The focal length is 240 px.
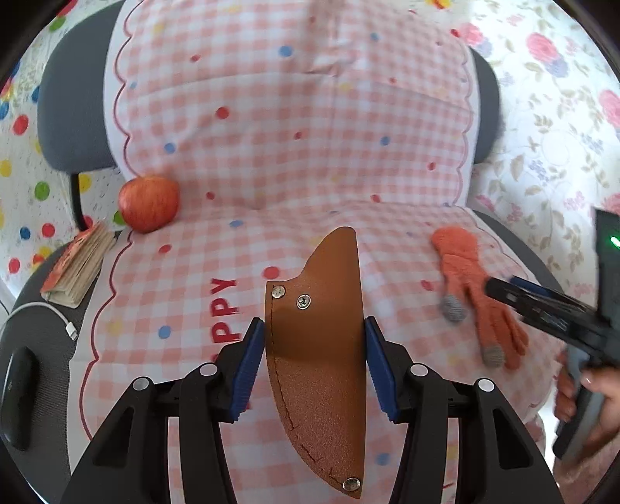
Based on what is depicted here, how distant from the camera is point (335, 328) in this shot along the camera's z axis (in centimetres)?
11.3

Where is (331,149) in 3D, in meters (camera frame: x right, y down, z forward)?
(0.025, -0.154, 0.295)

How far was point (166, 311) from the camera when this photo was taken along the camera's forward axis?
16.5 cm

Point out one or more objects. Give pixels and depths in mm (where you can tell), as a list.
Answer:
- red apple [150,202]: 217 mm
- dark mouse [16,395]
- white cable [71,331]
- pink checked chair cover [295,131]: 258 mm
- glove [476,294]: 200 mm
- brown leather sheath [321,349]: 109 mm

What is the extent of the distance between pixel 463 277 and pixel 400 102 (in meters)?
0.249

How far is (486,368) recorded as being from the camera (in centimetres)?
15.4

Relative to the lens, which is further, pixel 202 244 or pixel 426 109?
pixel 426 109

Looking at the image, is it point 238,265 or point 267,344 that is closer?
point 267,344

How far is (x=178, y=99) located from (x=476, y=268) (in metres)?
0.397

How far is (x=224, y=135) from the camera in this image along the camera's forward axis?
0.233 m

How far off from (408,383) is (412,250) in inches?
8.45

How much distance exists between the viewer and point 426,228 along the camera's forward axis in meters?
0.315

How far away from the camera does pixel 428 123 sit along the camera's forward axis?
11.79 inches

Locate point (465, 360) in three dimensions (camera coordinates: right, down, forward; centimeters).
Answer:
(12.8, 8.1, 15.8)

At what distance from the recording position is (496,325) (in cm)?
17.8

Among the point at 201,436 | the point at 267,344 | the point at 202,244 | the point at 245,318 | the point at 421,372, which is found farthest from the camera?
the point at 202,244

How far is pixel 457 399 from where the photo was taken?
62 mm

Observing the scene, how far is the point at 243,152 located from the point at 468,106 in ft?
1.298
